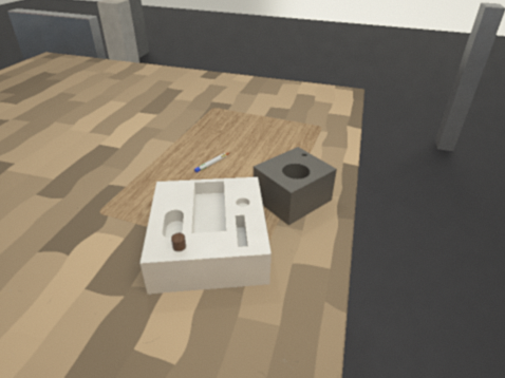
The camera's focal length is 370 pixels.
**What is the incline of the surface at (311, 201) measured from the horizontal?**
about 90 degrees

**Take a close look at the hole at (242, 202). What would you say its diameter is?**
about 2.1 cm

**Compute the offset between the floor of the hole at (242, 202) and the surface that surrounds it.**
about 1.0 cm

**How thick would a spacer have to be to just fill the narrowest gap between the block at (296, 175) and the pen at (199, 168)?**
about 12.8 cm

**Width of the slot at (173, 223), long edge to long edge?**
about 2.7 cm

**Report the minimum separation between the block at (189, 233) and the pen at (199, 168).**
about 10.3 cm

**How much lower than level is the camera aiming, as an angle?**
about 37 degrees

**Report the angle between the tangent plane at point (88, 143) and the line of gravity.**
about 90 degrees

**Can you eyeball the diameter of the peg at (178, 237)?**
about 1.8 cm

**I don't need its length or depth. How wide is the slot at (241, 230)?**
about 1.4 cm

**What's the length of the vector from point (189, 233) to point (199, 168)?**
about 23.8 cm

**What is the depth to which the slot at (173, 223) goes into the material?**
about 2.2 cm

